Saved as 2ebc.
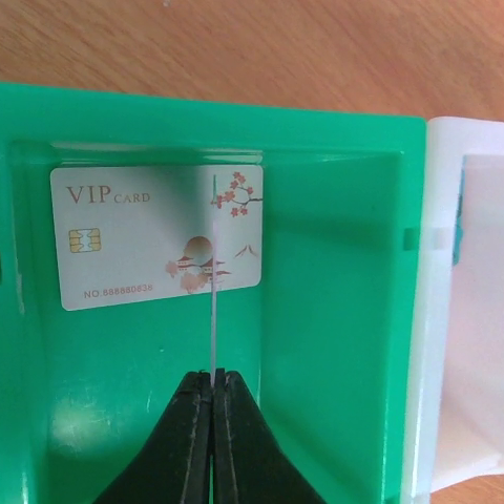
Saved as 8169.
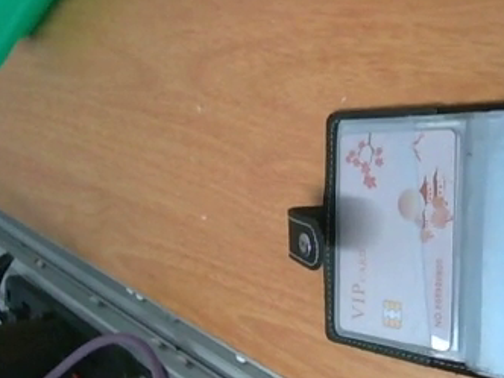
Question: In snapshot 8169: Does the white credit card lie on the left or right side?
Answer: right

